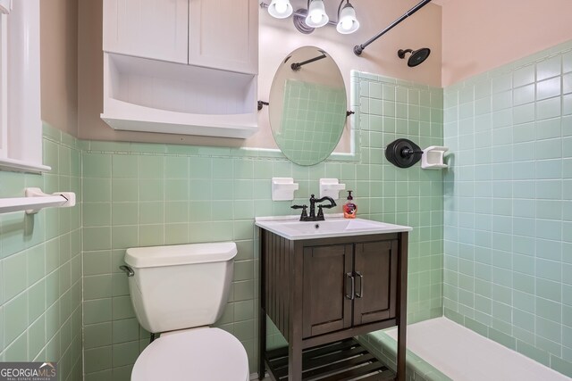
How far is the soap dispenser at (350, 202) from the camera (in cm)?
163.3
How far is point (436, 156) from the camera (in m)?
1.894
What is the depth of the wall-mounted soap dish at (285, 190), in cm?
151.5
